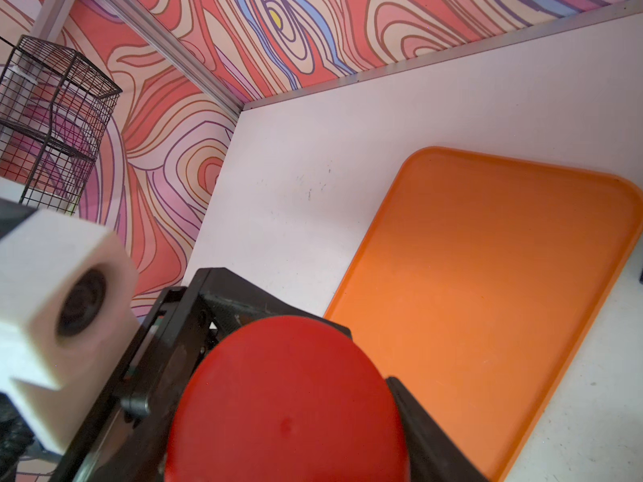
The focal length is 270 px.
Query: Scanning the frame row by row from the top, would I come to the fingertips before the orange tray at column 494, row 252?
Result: No.
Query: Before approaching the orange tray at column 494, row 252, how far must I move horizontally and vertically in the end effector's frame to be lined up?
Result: It's 22.1 centimetres to the right and 5.4 centimetres down.
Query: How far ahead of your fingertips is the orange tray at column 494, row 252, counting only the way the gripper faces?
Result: Roughly 19.7 centimetres.
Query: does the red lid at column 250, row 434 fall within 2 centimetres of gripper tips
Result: no
